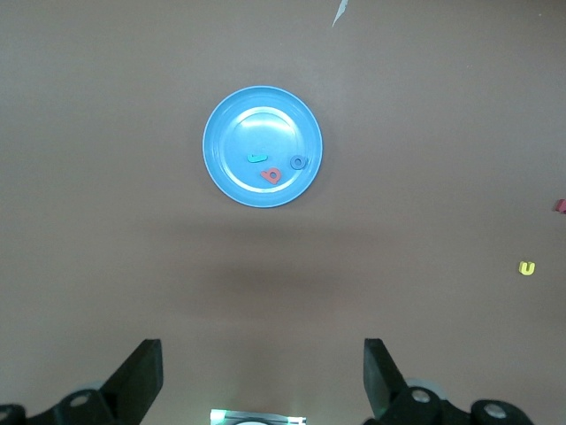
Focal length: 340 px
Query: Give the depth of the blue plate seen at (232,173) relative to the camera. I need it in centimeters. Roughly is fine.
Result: That's 59 cm.
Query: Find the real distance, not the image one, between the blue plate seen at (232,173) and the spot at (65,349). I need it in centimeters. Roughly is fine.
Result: Roughly 48 cm.
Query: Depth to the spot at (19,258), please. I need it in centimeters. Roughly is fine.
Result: I'd say 62 cm.
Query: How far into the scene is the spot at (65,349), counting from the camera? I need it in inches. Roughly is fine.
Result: Estimated at 26 in.
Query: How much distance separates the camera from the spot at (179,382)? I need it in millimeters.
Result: The depth is 677 mm.
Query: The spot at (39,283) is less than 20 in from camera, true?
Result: nope
